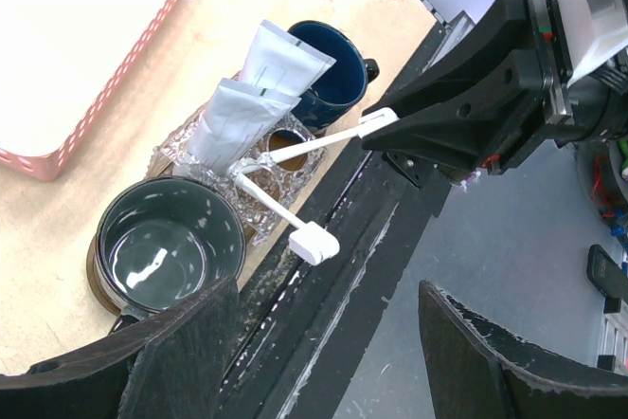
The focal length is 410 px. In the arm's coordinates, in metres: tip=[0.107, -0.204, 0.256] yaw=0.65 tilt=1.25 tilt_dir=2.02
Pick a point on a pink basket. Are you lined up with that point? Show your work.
Pink basket: at (36, 157)
Where the gripper would land if it went straight down: (185, 333)
Gap right in the image ≈ -0.121 m
Gap up in the image ≈ 0.100 m
Image right, in the arm's axes = (cos(yaw), sin(yaw)) = (cos(0.65), sin(0.65)) = (0.796, 0.605)
Image up, in the arm's axes = (-sin(yaw), cos(yaw)) = (-0.605, 0.796)
Move = gap right × image right + gap up × image up = -0.121 × (0.796, 0.605) + 0.100 × (-0.605, 0.796) = (-0.157, 0.006) m
New position = tip + move = (0.107, -0.204) + (-0.157, 0.006) = (-0.050, -0.198) m
Distance to move = √((-0.157)² + 0.006²) = 0.157 m
Lined up (within 0.02 m)? 0.157 ≥ 0.02, so no
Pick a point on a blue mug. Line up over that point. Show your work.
Blue mug: at (337, 89)
Where the gripper would land if it went straight down: (185, 333)
Gap right in the image ≈ 0.104 m
Gap up in the image ≈ 0.245 m
Image right, in the arm's axes = (cos(yaw), sin(yaw)) = (cos(0.65), sin(0.65)) = (0.796, 0.605)
Image up, in the arm's axes = (-sin(yaw), cos(yaw)) = (-0.605, 0.796)
Move = gap right × image right + gap up × image up = 0.104 × (0.796, 0.605) + 0.245 × (-0.605, 0.796) = (-0.065, 0.258) m
New position = tip + move = (0.107, -0.204) + (-0.065, 0.258) = (0.042, 0.054) m
Distance to move = √((-0.065)² + 0.258²) = 0.266 m
Lined up to begin with (within 0.02 m)? 0.266 ≥ 0.02, so no
